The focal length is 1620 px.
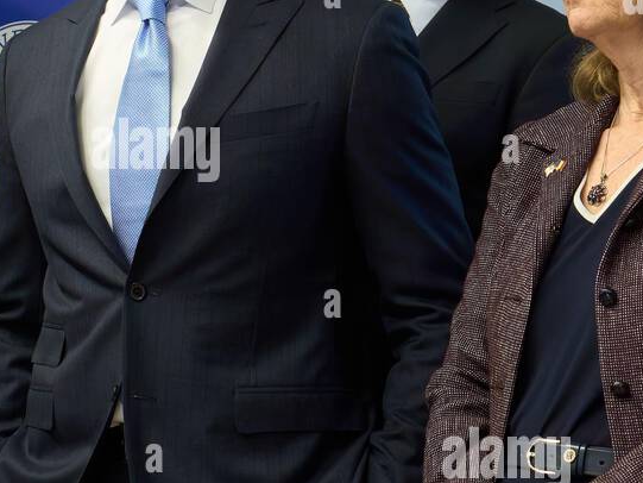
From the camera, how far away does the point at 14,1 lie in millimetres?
3191

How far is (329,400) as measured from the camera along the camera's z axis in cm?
244

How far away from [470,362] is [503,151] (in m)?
0.57

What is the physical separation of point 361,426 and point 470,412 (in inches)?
8.9

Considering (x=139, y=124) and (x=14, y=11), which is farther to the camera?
(x=14, y=11)

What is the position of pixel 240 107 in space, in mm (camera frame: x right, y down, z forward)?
(-125, -207, 2506)

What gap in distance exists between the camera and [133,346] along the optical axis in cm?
242

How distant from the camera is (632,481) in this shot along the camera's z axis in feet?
6.75

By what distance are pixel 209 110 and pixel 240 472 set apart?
1.82 ft

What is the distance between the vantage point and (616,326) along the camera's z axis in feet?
7.00

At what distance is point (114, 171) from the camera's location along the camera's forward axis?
253cm

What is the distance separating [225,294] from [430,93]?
712 mm

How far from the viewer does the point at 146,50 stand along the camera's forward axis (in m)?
2.59

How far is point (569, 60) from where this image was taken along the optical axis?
3.04m

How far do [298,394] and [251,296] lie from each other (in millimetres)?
162

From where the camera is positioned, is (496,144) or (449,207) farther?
(496,144)

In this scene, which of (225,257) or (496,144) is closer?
(225,257)

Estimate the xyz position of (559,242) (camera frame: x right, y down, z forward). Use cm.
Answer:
(33, 0, 229)

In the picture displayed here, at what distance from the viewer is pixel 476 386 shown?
91.8 inches

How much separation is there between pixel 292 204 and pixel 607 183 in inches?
19.0

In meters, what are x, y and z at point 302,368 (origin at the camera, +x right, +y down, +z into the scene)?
(-0.03, 0.19, 2.44)
